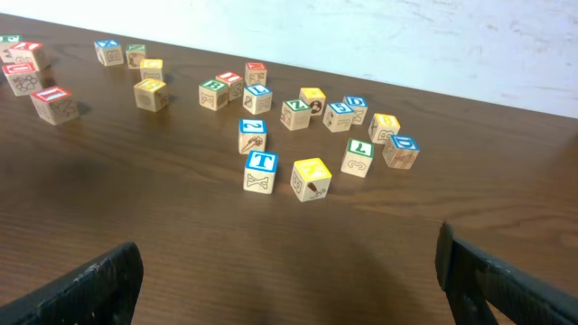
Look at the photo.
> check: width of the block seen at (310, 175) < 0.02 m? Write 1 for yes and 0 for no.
0
